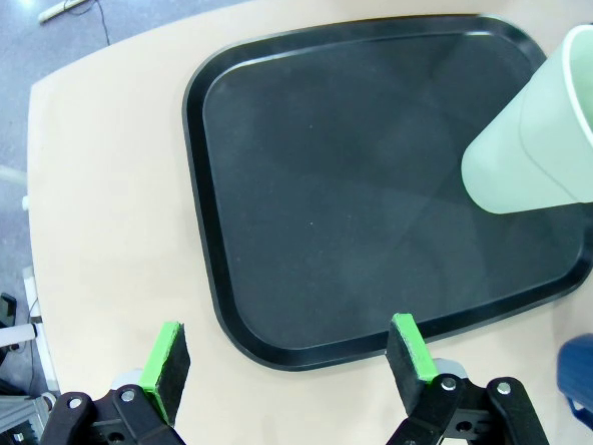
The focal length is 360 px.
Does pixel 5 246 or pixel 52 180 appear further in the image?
pixel 5 246

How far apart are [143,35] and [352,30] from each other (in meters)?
0.201

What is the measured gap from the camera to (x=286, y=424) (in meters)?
0.262

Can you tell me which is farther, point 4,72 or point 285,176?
point 4,72

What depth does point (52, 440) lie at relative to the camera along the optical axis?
69mm

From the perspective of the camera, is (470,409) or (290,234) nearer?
(470,409)

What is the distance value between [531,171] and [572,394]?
22.1 cm

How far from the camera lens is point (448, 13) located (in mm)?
279

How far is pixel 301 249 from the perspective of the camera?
0.272 meters

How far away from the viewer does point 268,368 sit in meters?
0.267

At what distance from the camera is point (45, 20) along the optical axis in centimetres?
135.8

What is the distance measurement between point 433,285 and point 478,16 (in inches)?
10.03

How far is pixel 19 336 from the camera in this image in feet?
3.296

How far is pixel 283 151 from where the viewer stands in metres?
0.281

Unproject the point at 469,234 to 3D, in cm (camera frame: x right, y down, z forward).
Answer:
(13.8, 0.9, 26.7)

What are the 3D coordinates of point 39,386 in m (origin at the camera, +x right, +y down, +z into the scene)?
(-1.068, 0.682, 1.129)

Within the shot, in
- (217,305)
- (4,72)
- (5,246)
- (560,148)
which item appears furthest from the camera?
(4,72)

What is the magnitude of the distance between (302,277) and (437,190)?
4.95 inches

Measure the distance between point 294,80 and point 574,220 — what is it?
0.282 m

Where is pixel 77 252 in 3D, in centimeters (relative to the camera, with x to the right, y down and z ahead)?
(-19.6, 2.6, 28.4)

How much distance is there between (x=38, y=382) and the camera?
113.1 centimetres

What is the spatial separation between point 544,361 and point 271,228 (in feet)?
0.892

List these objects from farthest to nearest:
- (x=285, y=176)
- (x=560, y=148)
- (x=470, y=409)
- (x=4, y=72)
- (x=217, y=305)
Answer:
(x=4, y=72) → (x=285, y=176) → (x=217, y=305) → (x=560, y=148) → (x=470, y=409)
